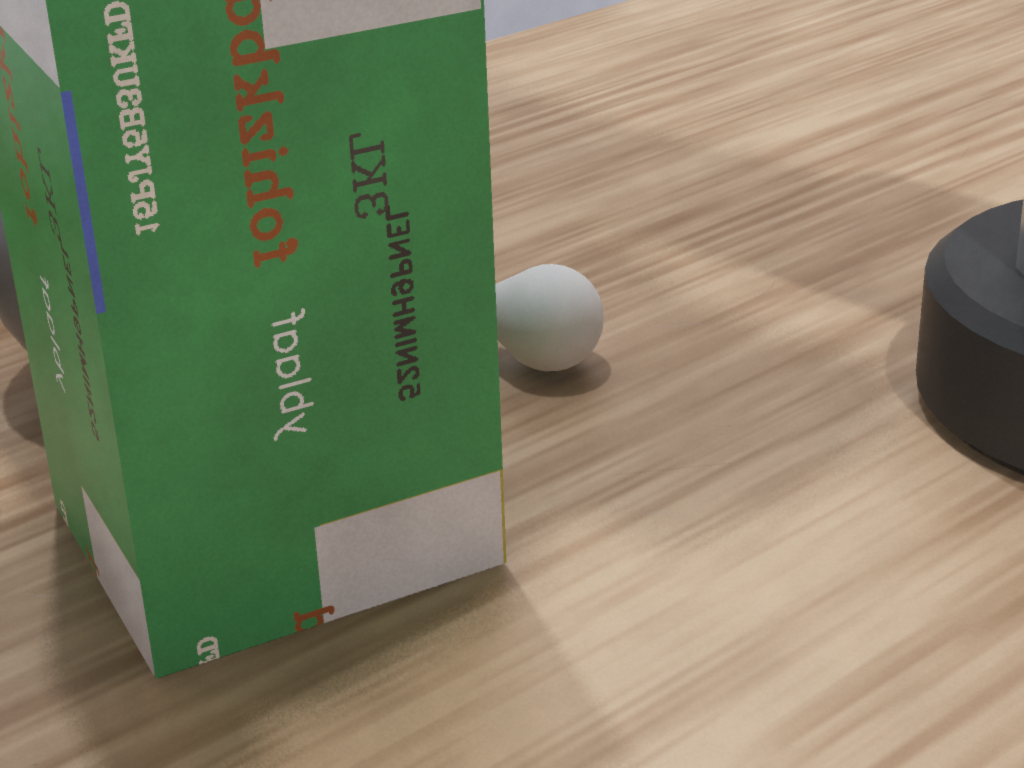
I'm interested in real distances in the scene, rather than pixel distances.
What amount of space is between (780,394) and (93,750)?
186mm

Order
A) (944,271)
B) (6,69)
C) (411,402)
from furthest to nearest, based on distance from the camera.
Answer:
(944,271) > (411,402) > (6,69)

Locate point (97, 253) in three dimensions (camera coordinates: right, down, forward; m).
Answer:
(-0.068, -0.022, 0.293)

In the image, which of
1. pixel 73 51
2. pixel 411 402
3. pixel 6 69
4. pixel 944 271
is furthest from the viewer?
pixel 944 271

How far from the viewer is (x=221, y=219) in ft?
0.988

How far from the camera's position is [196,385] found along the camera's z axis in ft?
1.024

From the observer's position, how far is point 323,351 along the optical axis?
0.322 metres

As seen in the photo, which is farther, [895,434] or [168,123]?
[895,434]

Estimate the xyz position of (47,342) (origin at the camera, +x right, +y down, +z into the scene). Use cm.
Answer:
(-9.1, -0.8, 34.6)

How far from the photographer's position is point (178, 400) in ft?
1.023

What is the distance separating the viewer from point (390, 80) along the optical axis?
1.001 feet

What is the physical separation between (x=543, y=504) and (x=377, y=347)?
0.074 metres

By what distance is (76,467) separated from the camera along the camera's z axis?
1.159ft

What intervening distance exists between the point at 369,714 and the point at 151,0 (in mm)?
133

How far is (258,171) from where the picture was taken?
301 mm

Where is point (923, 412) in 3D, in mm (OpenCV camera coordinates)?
(96, 7, 414)

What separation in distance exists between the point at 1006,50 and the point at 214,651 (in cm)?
41.7

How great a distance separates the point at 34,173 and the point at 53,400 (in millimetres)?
60

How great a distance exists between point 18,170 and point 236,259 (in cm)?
5.2

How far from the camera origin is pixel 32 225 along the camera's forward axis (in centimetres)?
32.9

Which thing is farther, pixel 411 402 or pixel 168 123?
pixel 411 402

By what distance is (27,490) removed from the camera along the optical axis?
0.397m

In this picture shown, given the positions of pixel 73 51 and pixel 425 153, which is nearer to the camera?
pixel 73 51
